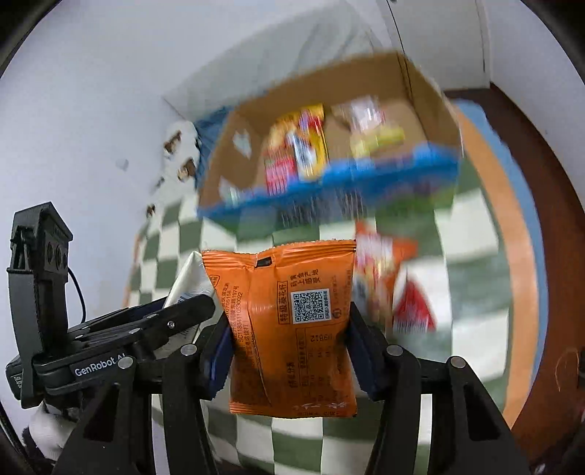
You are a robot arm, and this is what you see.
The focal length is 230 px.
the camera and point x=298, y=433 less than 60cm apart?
yes
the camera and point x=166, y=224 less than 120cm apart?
yes
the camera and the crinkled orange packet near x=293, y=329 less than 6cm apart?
no
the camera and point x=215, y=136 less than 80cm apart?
no
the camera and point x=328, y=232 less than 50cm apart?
yes
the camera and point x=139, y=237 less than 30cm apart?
no
